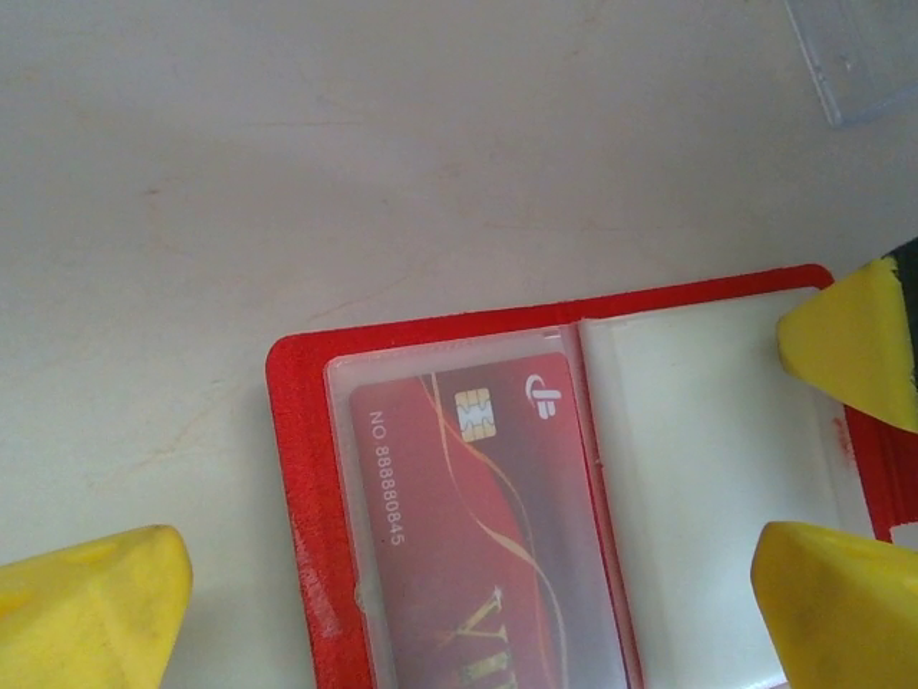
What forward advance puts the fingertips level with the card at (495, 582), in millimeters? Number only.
18

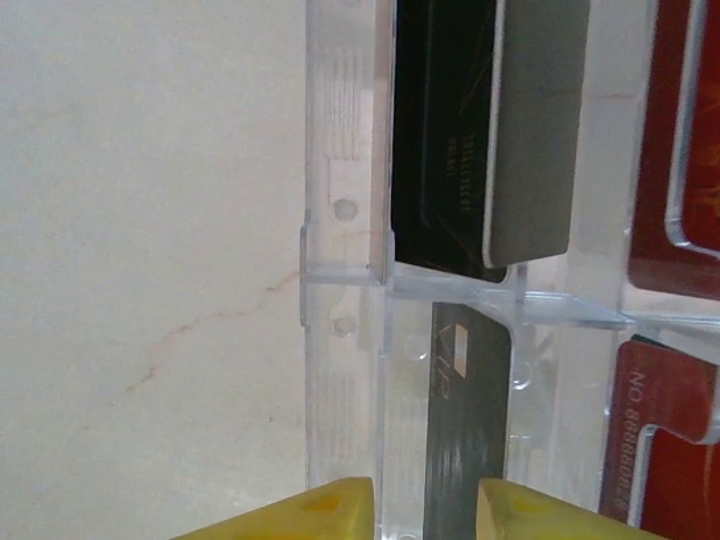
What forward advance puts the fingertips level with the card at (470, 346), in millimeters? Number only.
25

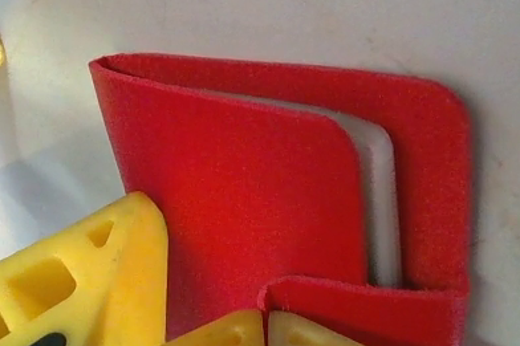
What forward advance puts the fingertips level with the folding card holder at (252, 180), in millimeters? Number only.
14

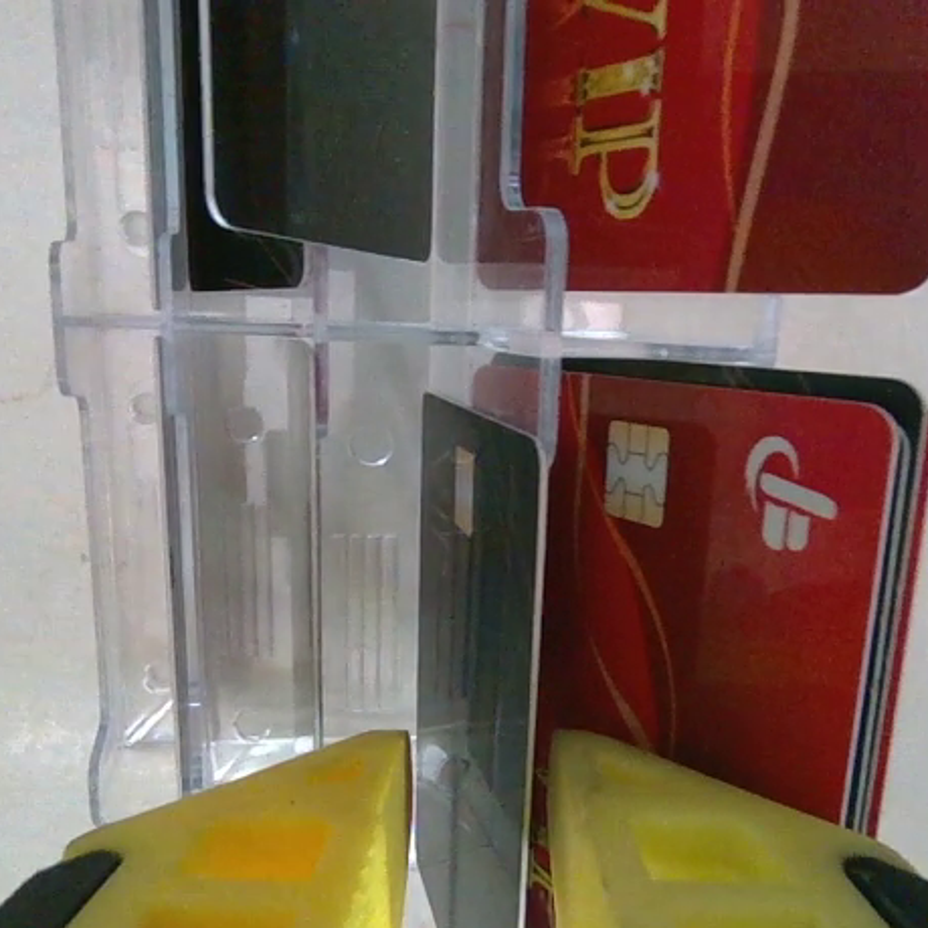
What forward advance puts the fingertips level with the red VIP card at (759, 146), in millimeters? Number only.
13

